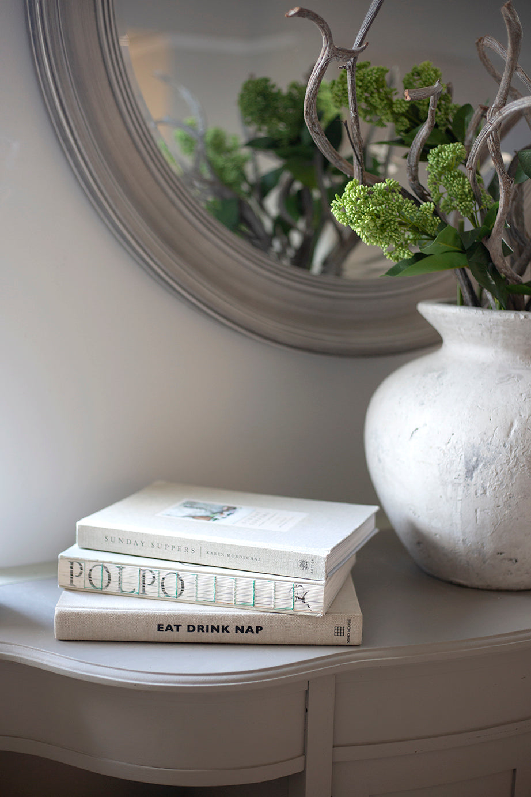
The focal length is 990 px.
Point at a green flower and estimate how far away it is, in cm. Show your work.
Location: (385, 217)
Opposite edges: (336, 197), (434, 237)
Size in pixels = √((434 − 336)² + (237 − 197)²) = 106 px
True size ≈ 9.6 cm
Depth = focal length × true size ÷ size in pixels = 990 × 9.6 ÷ 106 = 89.7 cm
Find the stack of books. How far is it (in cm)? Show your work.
Location: (215, 570)
Opposite edges: (60, 575), (353, 563)
Size in pixels = √((353 − 60)² + (575 − 563)²) = 293 px
True size ≈ 27.0 cm
Depth = focal length × true size ÷ size in pixels = 990 × 27.0 ÷ 293 = 91.2 cm
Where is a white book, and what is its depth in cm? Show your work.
Location: (196, 582)
Opposite edges: (57, 568), (334, 594)
Size in pixels = √((334 − 57)² + (594 − 568)²) = 278 px
True size ≈ 25.5 cm
Depth = focal length × true size ÷ size in pixels = 990 × 25.5 ÷ 278 = 90.8 cm
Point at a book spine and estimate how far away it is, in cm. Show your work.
Location: (208, 627)
Opposite edges: (55, 625), (360, 632)
Size in pixels = √((360 − 55)² + (632 − 625)²) = 305 px
True size ≈ 27.5 cm
Depth = focal length × true size ÷ size in pixels = 990 × 27.5 ÷ 305 = 89.3 cm
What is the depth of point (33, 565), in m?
1.062
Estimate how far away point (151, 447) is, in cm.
111.6
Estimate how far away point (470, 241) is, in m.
0.942
